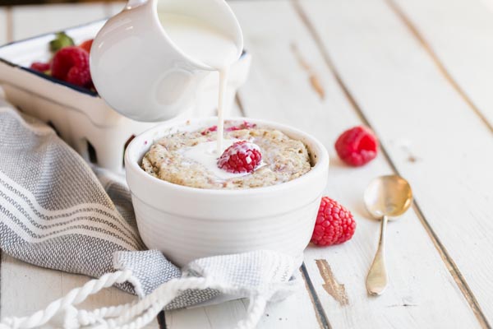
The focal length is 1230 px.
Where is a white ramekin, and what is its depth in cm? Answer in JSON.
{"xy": [223, 208], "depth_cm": 55.3}
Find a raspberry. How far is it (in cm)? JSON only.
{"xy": [333, 224], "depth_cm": 61.0}
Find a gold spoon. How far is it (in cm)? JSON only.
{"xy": [383, 209], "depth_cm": 64.8}
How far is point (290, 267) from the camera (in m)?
0.572
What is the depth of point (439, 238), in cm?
62.8
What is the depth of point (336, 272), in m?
0.595
